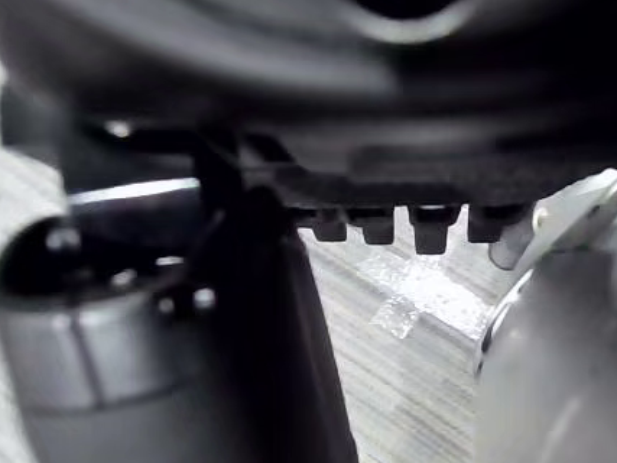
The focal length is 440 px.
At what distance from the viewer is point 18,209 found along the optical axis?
88.0 centimetres

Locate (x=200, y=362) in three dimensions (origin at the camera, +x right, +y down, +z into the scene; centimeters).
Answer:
(-1.1, 1.4, 4.7)

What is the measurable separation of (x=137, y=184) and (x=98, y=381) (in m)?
0.023

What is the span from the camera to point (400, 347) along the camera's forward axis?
66.0 centimetres

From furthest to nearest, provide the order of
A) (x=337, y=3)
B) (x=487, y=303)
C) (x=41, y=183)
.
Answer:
(x=41, y=183) > (x=487, y=303) > (x=337, y=3)

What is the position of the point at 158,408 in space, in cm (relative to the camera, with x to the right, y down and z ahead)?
(-1.5, 1.8, 4.6)

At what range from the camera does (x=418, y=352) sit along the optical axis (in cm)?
65.3

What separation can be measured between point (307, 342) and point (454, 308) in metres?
0.603

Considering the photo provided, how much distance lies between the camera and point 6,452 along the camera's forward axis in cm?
100.1

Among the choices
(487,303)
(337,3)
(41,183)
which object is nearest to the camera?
(337,3)

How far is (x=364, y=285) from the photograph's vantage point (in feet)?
2.165

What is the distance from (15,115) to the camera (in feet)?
0.185

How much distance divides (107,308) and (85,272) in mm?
13

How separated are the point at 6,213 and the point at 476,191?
1.004 m

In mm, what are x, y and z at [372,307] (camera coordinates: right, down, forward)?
(99, 118, 663)

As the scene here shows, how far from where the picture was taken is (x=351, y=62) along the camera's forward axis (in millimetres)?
46

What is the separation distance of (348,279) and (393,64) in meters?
0.630

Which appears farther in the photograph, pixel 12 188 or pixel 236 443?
pixel 12 188

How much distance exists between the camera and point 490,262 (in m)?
0.584

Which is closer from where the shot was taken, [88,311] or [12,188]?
[88,311]

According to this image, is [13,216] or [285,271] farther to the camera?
[13,216]

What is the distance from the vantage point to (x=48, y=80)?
53 millimetres
